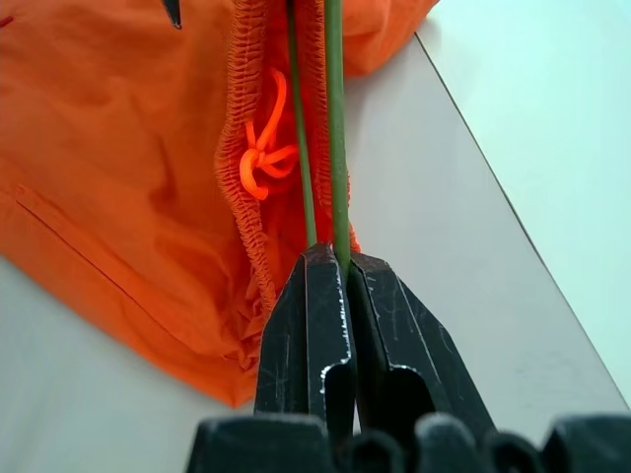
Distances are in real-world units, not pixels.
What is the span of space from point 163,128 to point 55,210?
0.264 feet

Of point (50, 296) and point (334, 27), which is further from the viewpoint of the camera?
point (50, 296)

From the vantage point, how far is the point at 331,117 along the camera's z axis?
0.285 feet

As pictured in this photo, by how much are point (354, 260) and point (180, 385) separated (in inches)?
7.14

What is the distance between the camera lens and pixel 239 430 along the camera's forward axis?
4.7 cm

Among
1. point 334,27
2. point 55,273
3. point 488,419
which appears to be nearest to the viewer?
point 488,419

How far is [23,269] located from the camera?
0.208 meters

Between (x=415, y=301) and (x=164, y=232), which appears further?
(x=164, y=232)

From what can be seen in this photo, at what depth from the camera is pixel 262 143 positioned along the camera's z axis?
0.124 metres

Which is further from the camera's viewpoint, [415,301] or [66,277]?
[66,277]

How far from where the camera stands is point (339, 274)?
0.074 metres

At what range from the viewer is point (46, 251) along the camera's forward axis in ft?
0.694

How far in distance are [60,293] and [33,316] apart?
2.3cm

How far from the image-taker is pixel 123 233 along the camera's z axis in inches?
8.78

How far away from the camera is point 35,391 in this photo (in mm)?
201

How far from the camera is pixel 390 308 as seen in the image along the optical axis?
67 mm

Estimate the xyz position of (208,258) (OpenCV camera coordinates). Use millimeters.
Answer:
(-59, 13, 223)

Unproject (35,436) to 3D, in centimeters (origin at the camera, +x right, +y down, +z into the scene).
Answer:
(-13.9, 10.2, 19.5)

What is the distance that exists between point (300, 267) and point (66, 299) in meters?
0.187

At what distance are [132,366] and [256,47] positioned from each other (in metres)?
0.188

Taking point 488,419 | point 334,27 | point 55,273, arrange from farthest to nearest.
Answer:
point 55,273 > point 334,27 > point 488,419

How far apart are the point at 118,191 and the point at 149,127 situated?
1.87 inches

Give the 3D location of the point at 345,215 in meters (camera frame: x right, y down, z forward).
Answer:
(0.008, -0.004, 0.088)
